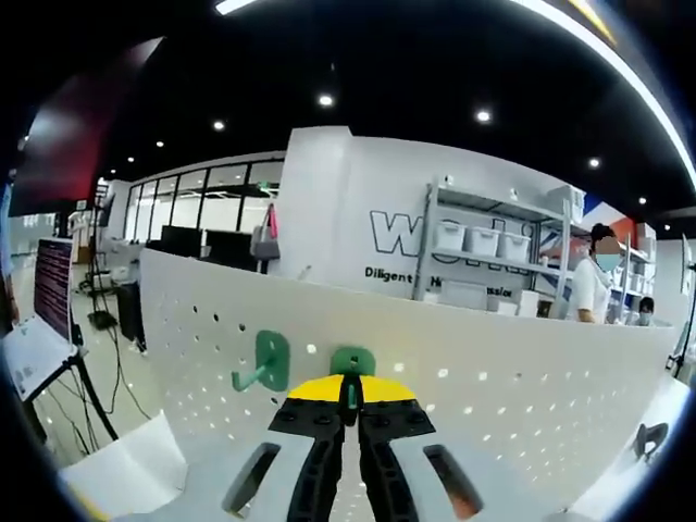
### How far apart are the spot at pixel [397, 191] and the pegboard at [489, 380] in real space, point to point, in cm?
It's about 256.1 cm.

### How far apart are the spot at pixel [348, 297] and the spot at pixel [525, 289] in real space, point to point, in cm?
It's about 295.1 cm.

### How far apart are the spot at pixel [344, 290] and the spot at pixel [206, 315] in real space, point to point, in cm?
It's about 11.1 cm.

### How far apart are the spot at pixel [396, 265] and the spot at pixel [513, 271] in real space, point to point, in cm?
It's about 143.8 cm.

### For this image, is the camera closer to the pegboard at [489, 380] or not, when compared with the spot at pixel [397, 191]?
Yes

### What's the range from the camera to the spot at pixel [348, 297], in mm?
Maybe 121 mm.

